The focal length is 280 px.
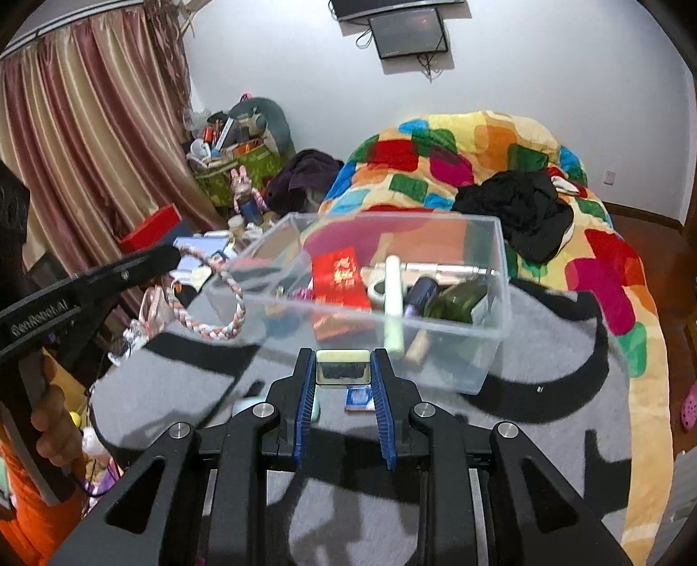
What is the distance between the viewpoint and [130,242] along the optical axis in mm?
847

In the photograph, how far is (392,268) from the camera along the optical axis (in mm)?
261

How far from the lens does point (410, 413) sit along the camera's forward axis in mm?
77

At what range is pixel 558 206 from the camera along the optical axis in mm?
501

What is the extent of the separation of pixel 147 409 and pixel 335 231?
302 millimetres

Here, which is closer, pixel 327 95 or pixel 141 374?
pixel 141 374

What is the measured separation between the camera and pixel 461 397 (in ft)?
0.605

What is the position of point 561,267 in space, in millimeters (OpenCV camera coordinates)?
(412, -32, 417)

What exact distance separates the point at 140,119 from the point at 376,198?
68.48 inches

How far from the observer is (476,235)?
0.265 meters

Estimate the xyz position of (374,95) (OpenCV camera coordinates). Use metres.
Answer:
(0.165, -1.142, 1.407)

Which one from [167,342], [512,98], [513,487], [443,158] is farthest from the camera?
[512,98]

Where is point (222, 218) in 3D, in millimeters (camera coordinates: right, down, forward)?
(-946, -491, 1894)

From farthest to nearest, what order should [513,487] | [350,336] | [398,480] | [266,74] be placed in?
[266,74] → [350,336] → [398,480] → [513,487]

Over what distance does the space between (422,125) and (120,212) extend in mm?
1744

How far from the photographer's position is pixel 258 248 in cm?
30.1

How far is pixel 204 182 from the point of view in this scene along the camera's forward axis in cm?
170.6

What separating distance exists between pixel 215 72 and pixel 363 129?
1.271 meters

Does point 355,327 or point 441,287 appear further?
point 441,287

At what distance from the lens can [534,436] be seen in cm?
14.2

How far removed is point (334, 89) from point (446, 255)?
1.668 meters

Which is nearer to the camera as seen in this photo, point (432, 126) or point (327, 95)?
point (432, 126)

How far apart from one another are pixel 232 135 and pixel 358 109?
2.823ft
